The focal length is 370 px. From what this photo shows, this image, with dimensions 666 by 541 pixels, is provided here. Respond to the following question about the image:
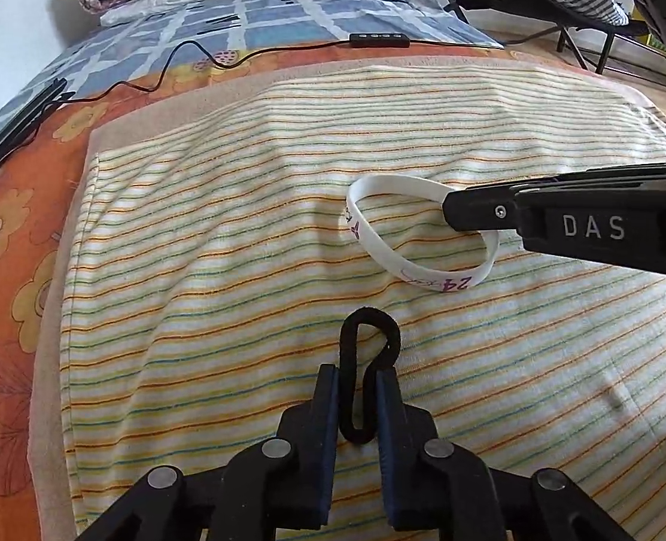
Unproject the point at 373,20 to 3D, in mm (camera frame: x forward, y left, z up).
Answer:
(498, -59, 406)

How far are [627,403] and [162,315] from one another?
0.651 ft

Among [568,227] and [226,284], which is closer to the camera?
[568,227]

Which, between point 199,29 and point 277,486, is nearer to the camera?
point 277,486

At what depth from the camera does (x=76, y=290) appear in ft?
0.487

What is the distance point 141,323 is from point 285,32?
50.0 centimetres

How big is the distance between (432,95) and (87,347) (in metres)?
0.262

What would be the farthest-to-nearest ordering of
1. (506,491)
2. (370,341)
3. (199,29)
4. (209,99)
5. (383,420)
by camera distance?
(199,29), (209,99), (370,341), (383,420), (506,491)

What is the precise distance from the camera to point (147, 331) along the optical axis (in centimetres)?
13.7

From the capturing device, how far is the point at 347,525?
0.094m

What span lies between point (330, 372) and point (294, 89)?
0.202m

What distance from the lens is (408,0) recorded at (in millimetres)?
601

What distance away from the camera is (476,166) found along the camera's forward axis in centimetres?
19.2

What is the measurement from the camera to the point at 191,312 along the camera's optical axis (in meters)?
0.141

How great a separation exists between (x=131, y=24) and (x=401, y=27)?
28.85 inches

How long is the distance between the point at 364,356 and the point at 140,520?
0.093 meters

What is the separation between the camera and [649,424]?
0.336 feet

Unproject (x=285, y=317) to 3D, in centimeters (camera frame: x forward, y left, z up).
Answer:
(13.7, 1.8, -1.7)

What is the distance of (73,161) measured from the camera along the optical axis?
24.7 cm

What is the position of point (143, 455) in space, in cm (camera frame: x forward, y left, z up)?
(10.6, 6.8, -6.4)

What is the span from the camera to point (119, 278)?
0.504 feet

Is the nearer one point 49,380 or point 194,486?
point 194,486

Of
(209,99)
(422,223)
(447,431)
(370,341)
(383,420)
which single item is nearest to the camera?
(383,420)
